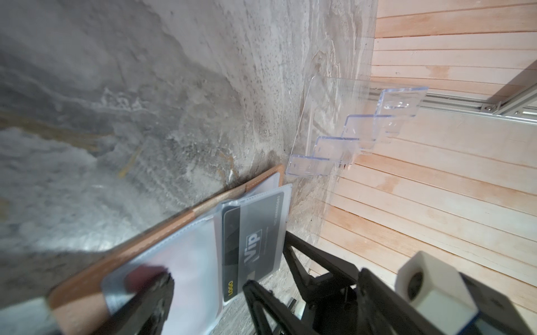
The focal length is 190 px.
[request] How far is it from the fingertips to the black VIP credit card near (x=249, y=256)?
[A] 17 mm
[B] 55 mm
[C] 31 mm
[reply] B
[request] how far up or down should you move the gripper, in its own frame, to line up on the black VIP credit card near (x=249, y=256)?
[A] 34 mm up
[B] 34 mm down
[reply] B
